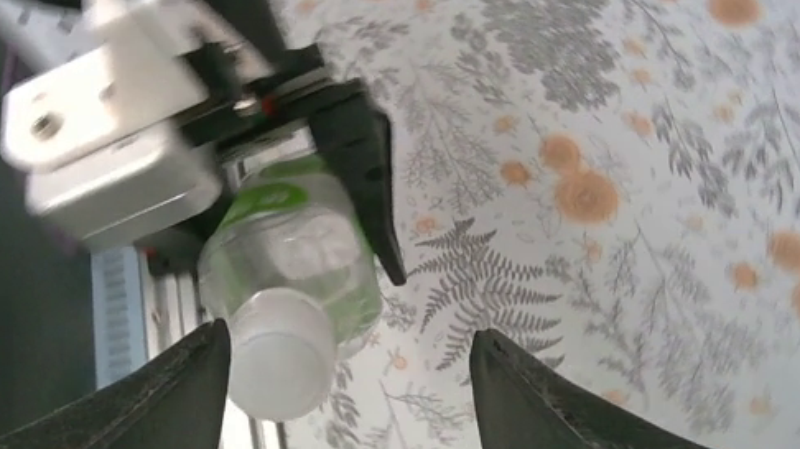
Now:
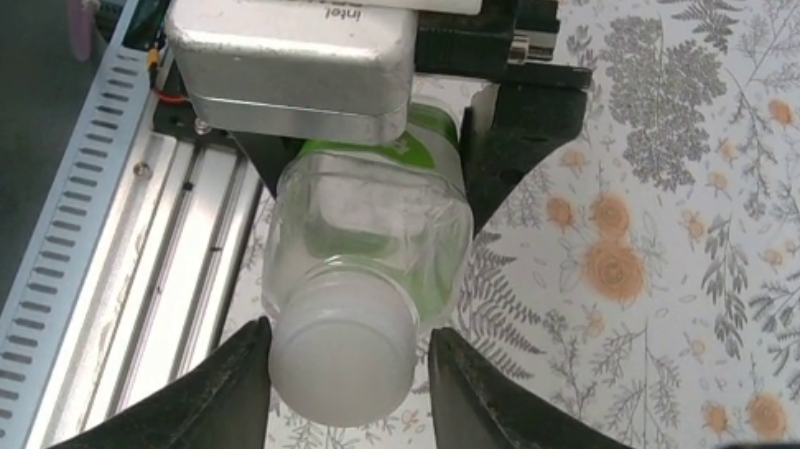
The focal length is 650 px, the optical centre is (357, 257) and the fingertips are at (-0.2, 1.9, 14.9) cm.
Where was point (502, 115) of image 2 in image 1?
[320, 139]
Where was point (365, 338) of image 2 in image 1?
[281, 341]
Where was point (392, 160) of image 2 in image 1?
[274, 210]
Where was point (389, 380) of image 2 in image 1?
[306, 367]
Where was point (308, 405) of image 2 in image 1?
[255, 402]
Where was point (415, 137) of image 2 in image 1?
[294, 184]
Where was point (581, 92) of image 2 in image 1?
[360, 94]
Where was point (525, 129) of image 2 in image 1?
[339, 140]
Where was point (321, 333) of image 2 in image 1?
[251, 347]
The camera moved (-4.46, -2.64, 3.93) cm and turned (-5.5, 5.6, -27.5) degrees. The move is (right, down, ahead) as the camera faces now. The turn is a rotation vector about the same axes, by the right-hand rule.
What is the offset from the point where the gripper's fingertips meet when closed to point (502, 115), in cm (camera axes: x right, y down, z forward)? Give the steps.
Match in image 1: (320, 139)
Lens distortion: small
Corrected for the turn = (320, 139) rotated by (5.5, -5.6, 27.5) degrees = (332, 56)
Shift in x = 332 - 502 = -170 px
Pixels from centre = 332 - 357 = -25 px
Depth = (focal length × move right - pixels from centre × move ahead) / shift = (650 × (-4.46) - (-25) × 3.93) / (-170) = (-2899 - (-98.25)) / (-170) = -2800.75 / (-170) = 16.5 cm
Right of the camera = (x - centre x) × depth / focal length = (502 - 357) × 16.5 / 650 = 3.7 cm
Down from the camera = (y - centre y) × depth / focal length = (115 - 257) × 16.5 / 650 = -3.6 cm
From the fingertips = (right, down, depth) - fingertips = (3.7, -3.6, 16.5) - (-0.2, 1.9, 14.9) = (3.9, -5.5, 1.6) cm
Would the fingertips close on that exact spot? no
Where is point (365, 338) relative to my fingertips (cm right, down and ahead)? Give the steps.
Match in image 1: (281, 341)
Lens distortion: small
Corrected for the turn = (281, 341) rotated by (5.5, -5.6, 27.5) degrees = (202, 221)
Shift in x = 202 - 365 = -163 px
Pixels from centre = 202 - 357 = -155 px
Depth = (focal length × move right - pixels from centre × move ahead) / shift = (650 × (-4.46) - (-155) × 3.93) / (-163) = (-2899 - (-609.15)) / (-163) = -2289.85 / (-163) = 14.0 cm
Right of the camera = (x - centre x) × depth / focal length = (365 - 357) × 14.0 / 650 = 0.2 cm
Down from the camera = (y - centre y) × depth / focal length = (338 - 257) × 14.0 / 650 = 1.7 cm
From the fingertips = (right, down, depth) - fingertips = (0.2, 1.7, 14.0) - (-0.2, 1.9, 14.9) = (0.4, -0.2, -0.9) cm
Would the fingertips close on that exact spot? yes
